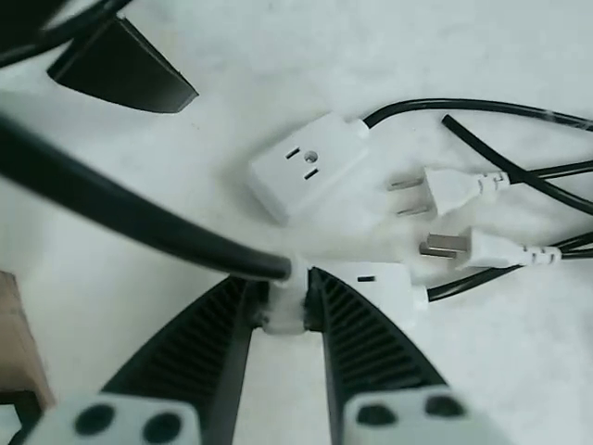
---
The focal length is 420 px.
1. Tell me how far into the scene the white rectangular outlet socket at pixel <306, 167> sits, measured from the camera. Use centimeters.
17.3 centimeters.
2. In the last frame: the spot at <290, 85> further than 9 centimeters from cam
Yep.
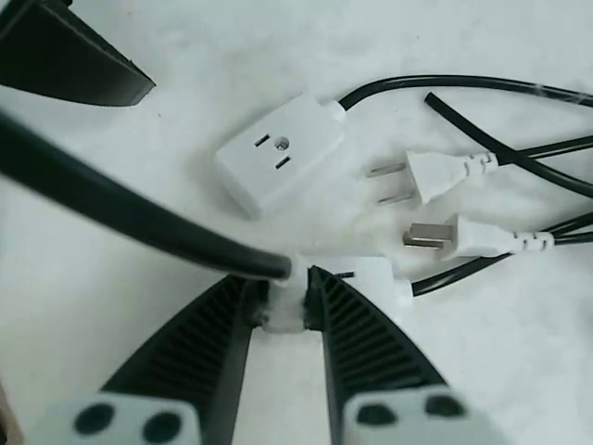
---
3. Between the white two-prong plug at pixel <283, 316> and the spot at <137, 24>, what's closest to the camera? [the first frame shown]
The white two-prong plug at pixel <283, 316>.
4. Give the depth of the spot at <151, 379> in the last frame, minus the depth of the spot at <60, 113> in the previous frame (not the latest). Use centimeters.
-12.0 centimeters.
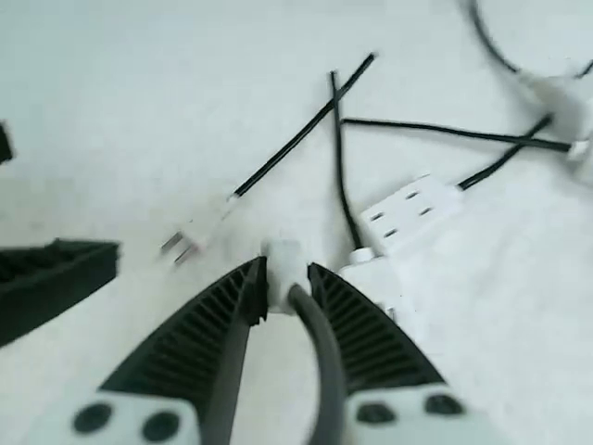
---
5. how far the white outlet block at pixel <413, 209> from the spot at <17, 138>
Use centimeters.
32.3 centimeters.
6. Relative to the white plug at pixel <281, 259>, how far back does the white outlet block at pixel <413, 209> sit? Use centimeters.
8.5 centimeters.
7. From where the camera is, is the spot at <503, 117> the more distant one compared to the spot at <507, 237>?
Yep.
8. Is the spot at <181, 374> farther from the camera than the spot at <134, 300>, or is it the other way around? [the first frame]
The spot at <134, 300>.
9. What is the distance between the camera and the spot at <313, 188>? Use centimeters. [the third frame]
26.5 centimeters.
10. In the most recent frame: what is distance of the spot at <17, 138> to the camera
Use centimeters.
34.9 centimeters.
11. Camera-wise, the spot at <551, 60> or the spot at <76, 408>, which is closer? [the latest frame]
The spot at <76, 408>.
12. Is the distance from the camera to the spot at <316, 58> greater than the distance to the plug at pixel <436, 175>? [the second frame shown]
Yep.
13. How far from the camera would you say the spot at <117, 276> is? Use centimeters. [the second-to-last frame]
16.7 centimeters.
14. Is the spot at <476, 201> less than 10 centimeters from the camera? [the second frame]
Nope.
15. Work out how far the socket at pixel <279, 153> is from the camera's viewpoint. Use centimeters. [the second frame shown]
16.0 centimeters.
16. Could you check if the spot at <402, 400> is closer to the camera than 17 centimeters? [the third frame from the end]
Yep.
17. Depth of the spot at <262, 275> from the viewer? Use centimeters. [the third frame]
13.4 centimeters.
